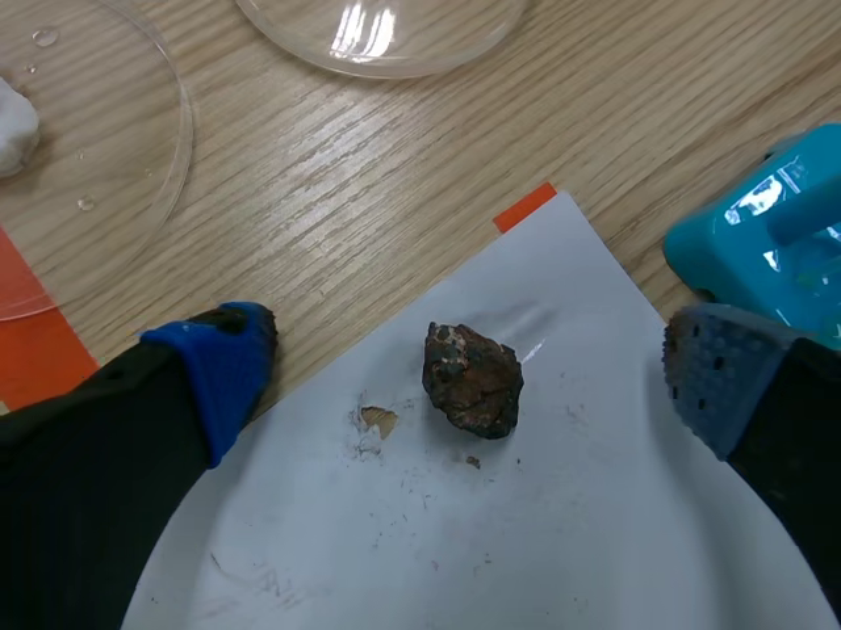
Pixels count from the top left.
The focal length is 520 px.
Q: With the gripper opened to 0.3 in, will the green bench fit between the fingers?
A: no green bench in view
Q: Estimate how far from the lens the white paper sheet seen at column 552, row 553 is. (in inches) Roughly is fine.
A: 5 in
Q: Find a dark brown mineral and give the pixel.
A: column 473, row 381
